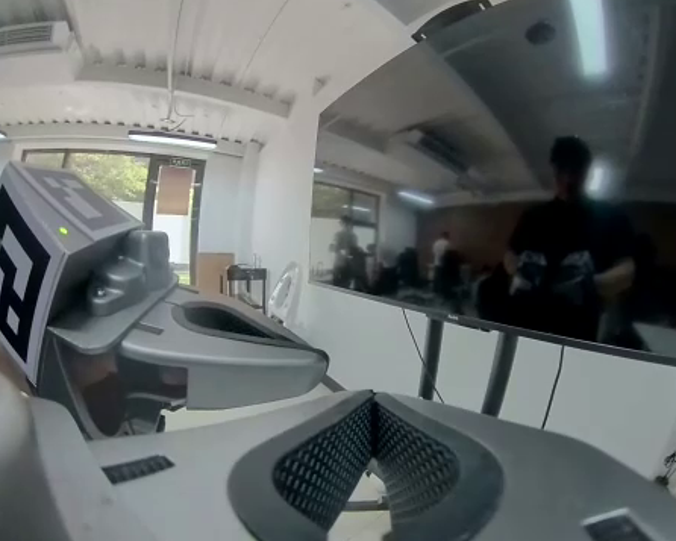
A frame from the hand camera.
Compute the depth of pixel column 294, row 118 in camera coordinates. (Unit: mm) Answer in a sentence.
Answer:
The camera is separated from pixel column 294, row 118 by 2254 millimeters.
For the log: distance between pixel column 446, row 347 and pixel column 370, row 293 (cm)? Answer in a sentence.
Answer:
In the real scene, pixel column 446, row 347 and pixel column 370, row 293 are separated by 57.0 centimeters, point to point.
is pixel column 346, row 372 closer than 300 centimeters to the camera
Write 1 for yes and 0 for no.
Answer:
1
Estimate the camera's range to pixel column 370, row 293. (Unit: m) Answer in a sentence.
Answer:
The estimated depth of pixel column 370, row 293 from the camera is 0.599 meters.
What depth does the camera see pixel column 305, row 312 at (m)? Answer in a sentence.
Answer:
From the lens, pixel column 305, row 312 is about 1.930 meters away.
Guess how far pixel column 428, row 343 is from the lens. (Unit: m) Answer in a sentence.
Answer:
From the lens, pixel column 428, row 343 is about 0.569 meters away.
